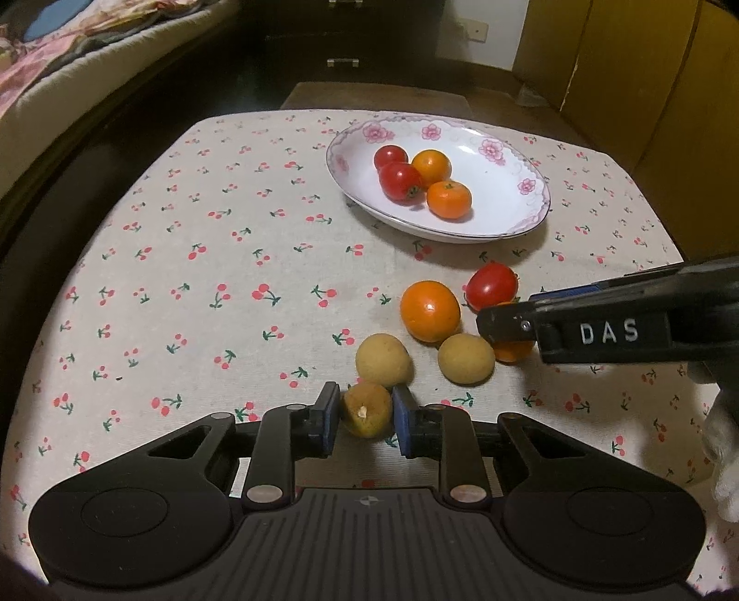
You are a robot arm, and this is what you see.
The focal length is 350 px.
Tell me if pixel column 364, row 362 is beyond 7 cm from the camera. Return a boolean.
Answer: True
Is pixel column 659, row 257 nearer than 10 cm to the camera or not? Return a boolean.
Answer: False
Farther one, pixel column 239, row 154 or pixel column 150, row 413?
Answer: Pixel column 239, row 154.
Would you say pixel column 412, row 88 or pixel column 102, row 322 is farther from the camera?
Answer: Pixel column 412, row 88.
In the actual world, pixel column 239, row 154 is how far from pixel column 102, row 322?
Answer: 21.7 cm.
Depth reading at pixel column 382, row 20?
Answer: 72.5 cm.
What is the distance between pixel column 382, row 20 and pixel column 364, row 362, measured point to point?
Answer: 102.2 cm.
